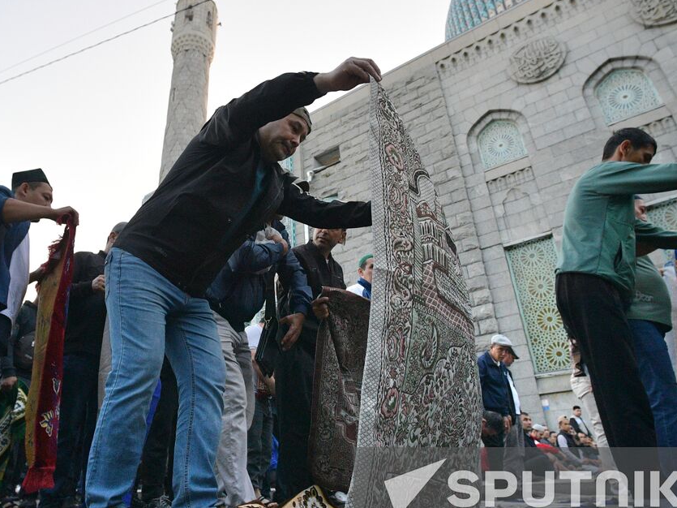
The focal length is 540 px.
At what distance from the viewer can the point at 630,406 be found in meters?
2.06

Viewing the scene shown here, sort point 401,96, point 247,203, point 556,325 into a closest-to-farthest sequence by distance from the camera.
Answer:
point 247,203, point 556,325, point 401,96

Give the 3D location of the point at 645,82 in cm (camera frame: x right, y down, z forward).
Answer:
(527, -296, 943)

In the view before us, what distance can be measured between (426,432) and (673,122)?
9.34 m

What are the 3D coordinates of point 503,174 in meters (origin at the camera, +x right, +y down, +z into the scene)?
(3.07, -1.49, 10.15)

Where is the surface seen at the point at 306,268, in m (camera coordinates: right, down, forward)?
(-0.18, 0.08, 3.03)

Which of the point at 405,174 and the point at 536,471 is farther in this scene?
the point at 536,471

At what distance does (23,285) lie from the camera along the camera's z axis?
2.40 meters

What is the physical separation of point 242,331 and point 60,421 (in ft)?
3.38

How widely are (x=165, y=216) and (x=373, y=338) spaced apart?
0.80 metres

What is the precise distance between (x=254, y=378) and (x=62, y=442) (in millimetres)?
1211

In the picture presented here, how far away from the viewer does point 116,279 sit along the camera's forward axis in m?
1.67

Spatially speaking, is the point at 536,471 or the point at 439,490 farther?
the point at 536,471

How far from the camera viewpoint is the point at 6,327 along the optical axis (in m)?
2.24

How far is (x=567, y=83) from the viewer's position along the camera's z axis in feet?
32.7

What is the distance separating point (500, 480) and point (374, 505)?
3202mm

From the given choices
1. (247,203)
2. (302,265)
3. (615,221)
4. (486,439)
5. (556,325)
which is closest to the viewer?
(247,203)

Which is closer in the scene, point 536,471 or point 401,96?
point 536,471

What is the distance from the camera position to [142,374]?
161 cm

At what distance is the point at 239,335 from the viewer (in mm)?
2964

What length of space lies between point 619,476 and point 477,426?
2.56 feet

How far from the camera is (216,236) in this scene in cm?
177

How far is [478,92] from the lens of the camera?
36.0 feet
